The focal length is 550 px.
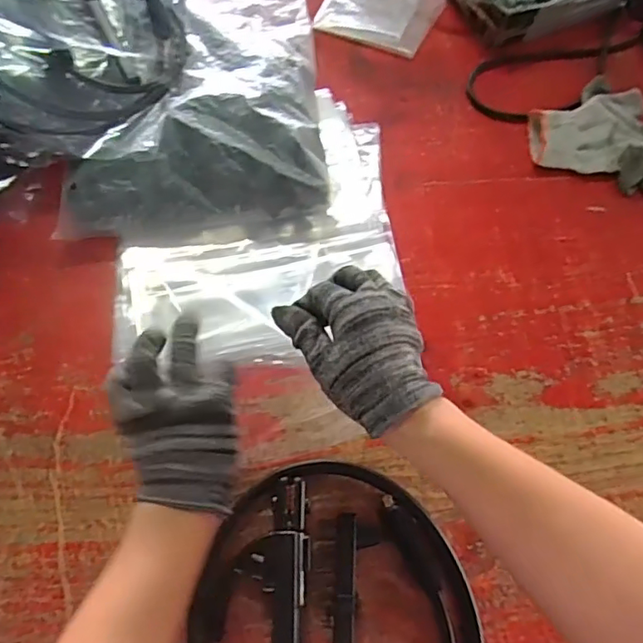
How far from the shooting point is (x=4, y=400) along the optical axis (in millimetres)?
493

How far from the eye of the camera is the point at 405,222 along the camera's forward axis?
601mm

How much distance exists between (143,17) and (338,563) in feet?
2.036

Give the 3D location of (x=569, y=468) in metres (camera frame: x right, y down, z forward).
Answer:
(0.218, 0.130, 0.498)

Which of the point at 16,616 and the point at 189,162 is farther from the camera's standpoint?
the point at 189,162

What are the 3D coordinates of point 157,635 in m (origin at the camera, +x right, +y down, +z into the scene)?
(-0.096, 0.184, 0.315)

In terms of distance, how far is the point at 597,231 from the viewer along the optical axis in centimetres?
60.4

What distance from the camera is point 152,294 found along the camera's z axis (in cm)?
53.6

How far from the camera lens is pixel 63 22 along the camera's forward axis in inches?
23.47

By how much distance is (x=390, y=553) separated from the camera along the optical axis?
1.494 ft

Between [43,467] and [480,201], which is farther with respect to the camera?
[480,201]

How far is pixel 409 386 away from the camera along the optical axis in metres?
0.350

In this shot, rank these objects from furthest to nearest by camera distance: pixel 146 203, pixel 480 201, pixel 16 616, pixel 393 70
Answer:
pixel 393 70, pixel 480 201, pixel 146 203, pixel 16 616

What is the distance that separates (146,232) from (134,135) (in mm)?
101

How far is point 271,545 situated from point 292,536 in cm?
1.8

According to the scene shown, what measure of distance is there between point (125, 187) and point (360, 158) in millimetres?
260

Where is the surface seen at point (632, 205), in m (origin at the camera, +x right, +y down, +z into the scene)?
(0.336, -0.125, 0.626)

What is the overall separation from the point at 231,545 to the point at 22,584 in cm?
16.9

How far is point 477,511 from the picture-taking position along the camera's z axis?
1.081 ft

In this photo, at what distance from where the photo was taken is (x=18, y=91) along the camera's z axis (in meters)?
0.529

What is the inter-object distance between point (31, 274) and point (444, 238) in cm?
42.7

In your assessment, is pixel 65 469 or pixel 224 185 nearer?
pixel 65 469

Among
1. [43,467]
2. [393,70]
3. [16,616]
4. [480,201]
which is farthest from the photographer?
[393,70]
